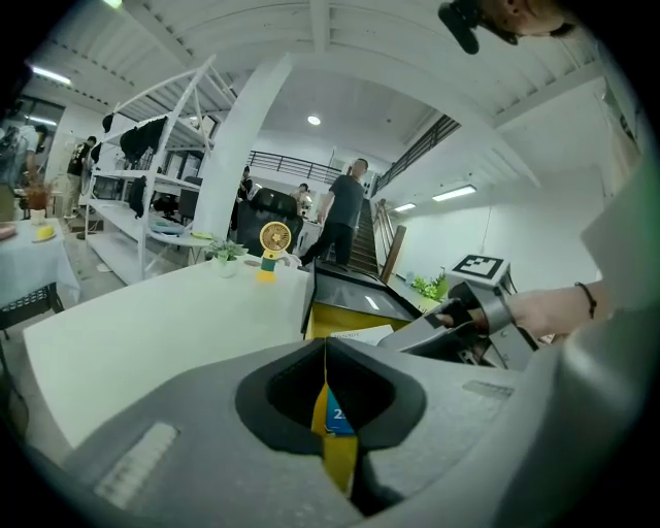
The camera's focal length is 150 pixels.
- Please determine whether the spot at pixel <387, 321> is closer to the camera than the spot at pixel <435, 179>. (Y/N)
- Y.
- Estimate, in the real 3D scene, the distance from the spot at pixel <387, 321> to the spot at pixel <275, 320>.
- About 0.192 metres apart.
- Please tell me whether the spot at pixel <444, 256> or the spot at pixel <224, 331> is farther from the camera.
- I'd go with the spot at pixel <444, 256>.
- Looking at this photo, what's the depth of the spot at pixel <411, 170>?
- Looks like 3.112 metres.
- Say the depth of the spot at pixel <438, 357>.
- 0.116 metres.
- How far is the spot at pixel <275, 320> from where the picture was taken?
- Looks like 0.245 metres.
